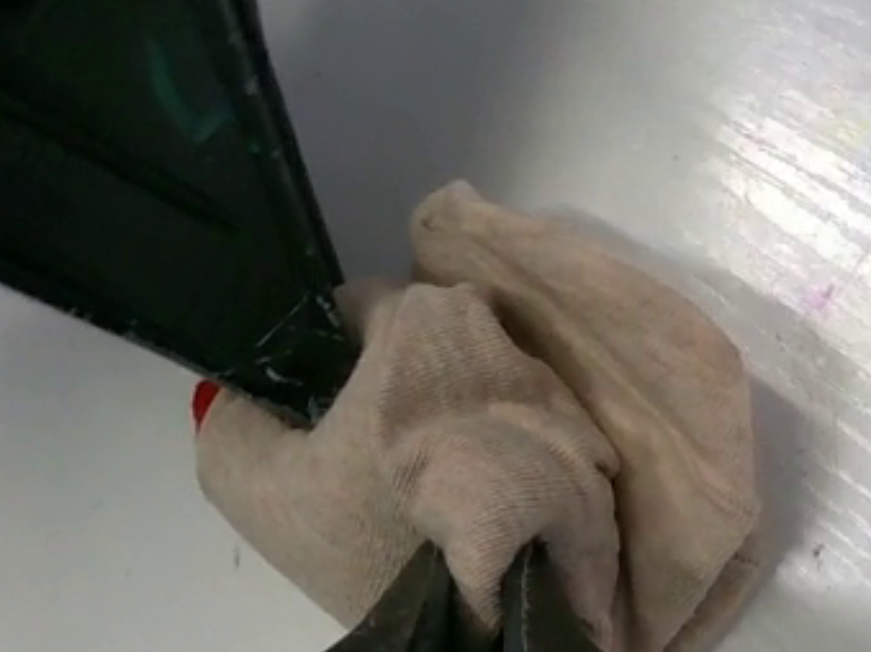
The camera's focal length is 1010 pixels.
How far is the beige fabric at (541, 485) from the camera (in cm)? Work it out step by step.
Physical size ≈ 7.7 cm
Edge pixels: (345, 315), (714, 635)
Apparent size = √((714 - 345)² + (635 - 315)²) = 488 px
Depth = focal length × physical size / apparent size = 1010 × 7.7 / 488 = 15.9 cm
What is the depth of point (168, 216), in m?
0.152
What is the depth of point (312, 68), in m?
0.219
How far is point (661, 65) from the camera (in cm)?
17.3
